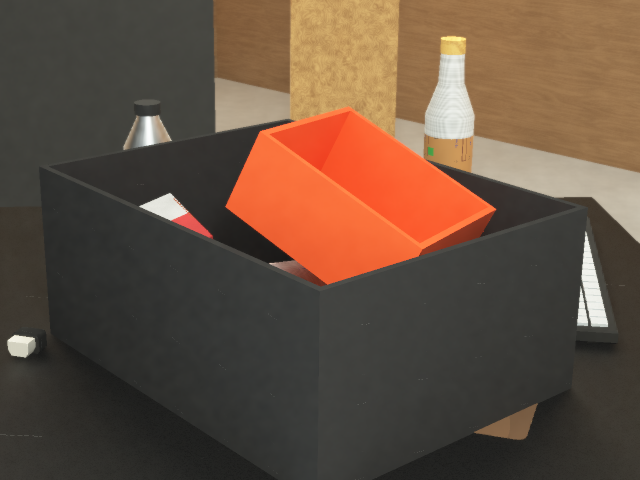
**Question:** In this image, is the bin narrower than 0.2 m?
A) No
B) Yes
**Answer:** B

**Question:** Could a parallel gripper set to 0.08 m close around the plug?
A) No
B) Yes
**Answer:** B

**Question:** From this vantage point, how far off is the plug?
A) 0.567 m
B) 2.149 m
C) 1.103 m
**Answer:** C

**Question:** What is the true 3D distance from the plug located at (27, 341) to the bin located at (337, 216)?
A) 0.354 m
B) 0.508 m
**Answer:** A

